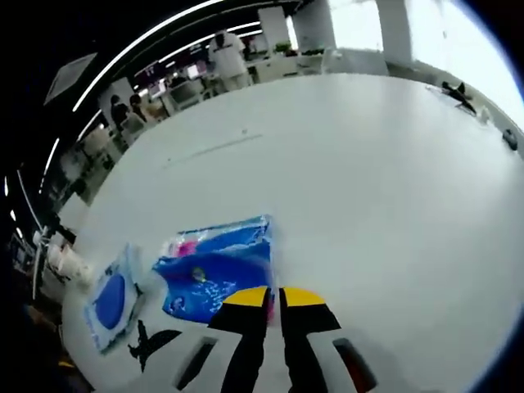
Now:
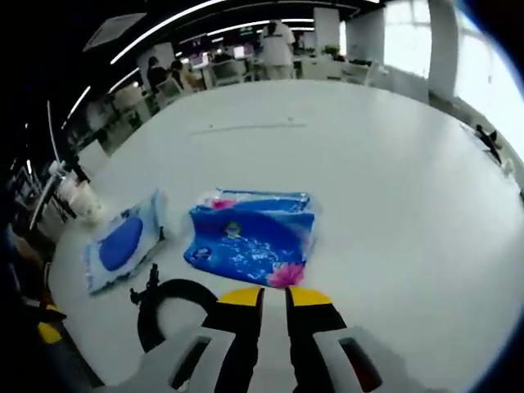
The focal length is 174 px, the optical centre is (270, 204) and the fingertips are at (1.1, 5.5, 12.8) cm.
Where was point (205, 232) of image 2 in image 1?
[175, 281]
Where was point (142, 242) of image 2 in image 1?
[127, 299]
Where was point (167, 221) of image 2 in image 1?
[144, 273]
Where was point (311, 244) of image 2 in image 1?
[274, 270]
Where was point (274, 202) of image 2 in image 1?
[234, 234]
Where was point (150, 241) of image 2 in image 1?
[132, 298]
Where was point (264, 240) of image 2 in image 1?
[229, 279]
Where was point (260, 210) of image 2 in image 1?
[219, 248]
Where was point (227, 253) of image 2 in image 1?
[198, 299]
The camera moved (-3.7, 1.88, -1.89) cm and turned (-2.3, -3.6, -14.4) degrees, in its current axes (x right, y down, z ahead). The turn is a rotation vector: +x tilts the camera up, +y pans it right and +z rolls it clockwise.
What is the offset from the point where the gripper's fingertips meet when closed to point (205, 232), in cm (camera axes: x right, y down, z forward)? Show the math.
Same point in image 1: (175, 281)
Lens distortion: too large to triangulate
Estimated depth ~ 18.0 cm
Right of the camera ~ -7.1 cm
Down from the camera ~ 3.1 cm
From the fingertips = (right, down, depth) - fingertips = (-7.1, 3.1, 18.0) - (1.1, 5.5, 12.8) = (-8.2, -2.4, 5.2) cm
Would the fingertips close on that exact spot? no
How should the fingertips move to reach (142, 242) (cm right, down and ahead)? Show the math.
Same point in image 1: (127, 299)
Lens distortion: too large to triangulate
Estimated depth ~ 18.1 cm
Right of the camera ~ -16.8 cm
Down from the camera ~ 5.1 cm
From the fingertips = (right, down, depth) - fingertips = (-16.8, 5.1, 18.1) - (1.1, 5.5, 12.8) = (-17.9, -0.4, 5.3) cm
Would the fingertips close on that exact spot? no
